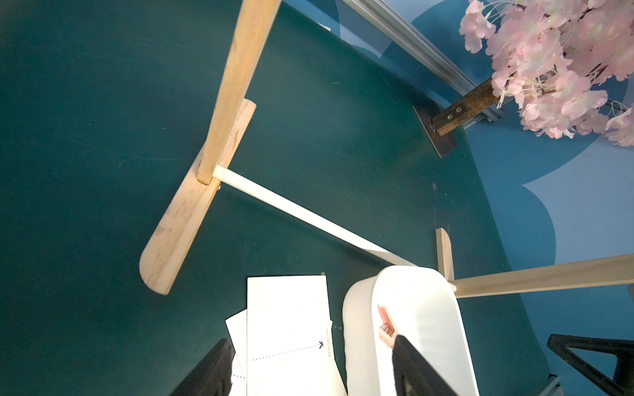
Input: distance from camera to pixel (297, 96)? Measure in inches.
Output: It's about 13.1 inches away.
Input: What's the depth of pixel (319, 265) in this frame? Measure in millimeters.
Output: About 268 millimeters from the camera.
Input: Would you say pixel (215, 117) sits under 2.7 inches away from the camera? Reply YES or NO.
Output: NO.
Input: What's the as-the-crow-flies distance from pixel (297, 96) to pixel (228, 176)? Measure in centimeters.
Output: That's roughly 18.5 centimeters.
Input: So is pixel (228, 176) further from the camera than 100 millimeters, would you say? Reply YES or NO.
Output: YES.
